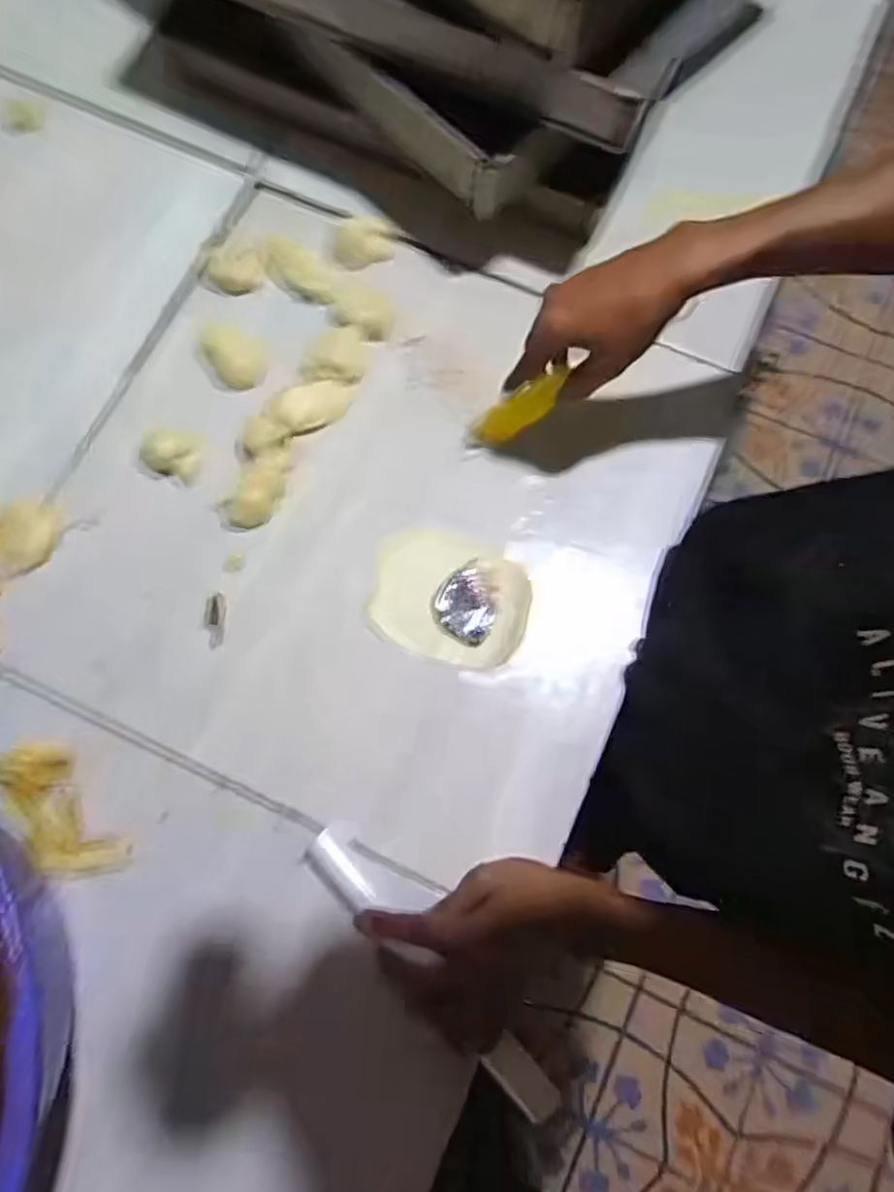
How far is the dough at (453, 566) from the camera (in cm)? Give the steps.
Edges: (374, 576), (526, 624)
Physical size ~ 12.8 cm
Size in the image = sqrt((526 - 374)**2 + (624 - 576)**2) = 159 px
Focal length ~ 670 px
Distance from the camera = focal length * physical size / size in the image = 670 * 12.8 / 159 = 53.9 cm
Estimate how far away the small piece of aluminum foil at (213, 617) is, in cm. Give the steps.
Edges: (216, 592), (212, 647)
Physical size ~ 4.4 cm
Size in the image = sqrt((216 - 212)**2 + (647 - 592)**2) = 55 px
Distance from the camera = focal length * physical size / size in the image = 670 * 4.4 / 55 = 53.6 cm
